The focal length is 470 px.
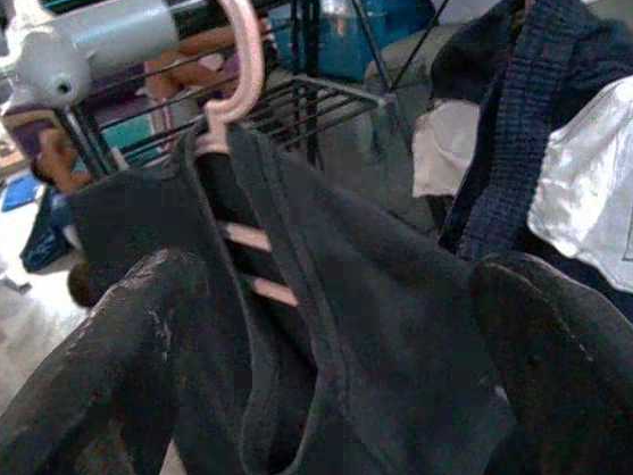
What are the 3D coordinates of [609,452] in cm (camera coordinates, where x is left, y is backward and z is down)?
(-3.9, -6.2, 2.9)

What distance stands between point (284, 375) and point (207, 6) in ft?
0.60

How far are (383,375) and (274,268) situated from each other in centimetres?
7.5

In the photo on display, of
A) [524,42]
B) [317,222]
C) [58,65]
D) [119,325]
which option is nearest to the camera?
[119,325]

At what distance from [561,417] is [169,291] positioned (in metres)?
0.07

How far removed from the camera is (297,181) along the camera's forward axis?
0.21m

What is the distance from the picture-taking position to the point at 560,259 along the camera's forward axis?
287 mm

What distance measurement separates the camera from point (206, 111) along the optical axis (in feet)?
0.69

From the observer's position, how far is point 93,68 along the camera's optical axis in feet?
0.57

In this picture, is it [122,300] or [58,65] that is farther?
[58,65]

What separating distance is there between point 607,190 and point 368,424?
182 mm

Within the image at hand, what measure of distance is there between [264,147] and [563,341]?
160 millimetres

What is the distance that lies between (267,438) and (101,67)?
20.2 cm

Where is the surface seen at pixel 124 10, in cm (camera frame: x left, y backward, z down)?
(7.2, -17.2, -8.5)

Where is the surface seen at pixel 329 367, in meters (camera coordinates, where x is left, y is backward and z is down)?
(-0.006, -0.227, 0.064)

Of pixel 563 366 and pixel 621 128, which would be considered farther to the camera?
pixel 621 128

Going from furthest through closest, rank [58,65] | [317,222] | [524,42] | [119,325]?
[524,42]
[317,222]
[58,65]
[119,325]

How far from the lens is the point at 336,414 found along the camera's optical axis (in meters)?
0.23

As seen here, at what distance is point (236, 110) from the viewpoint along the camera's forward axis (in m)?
0.20

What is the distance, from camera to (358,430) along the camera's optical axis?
9.14 inches

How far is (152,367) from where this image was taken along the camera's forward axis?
7.0cm

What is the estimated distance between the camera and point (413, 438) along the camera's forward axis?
0.23 m

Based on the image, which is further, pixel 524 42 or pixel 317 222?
pixel 524 42
